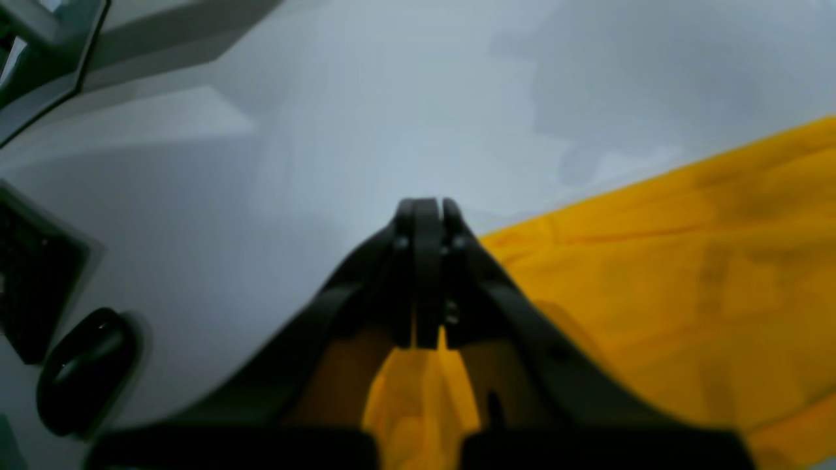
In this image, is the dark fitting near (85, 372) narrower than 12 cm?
yes
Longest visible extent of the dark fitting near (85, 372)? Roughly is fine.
Around 11 cm long.
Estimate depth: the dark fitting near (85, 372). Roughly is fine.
Looks like 28 cm.
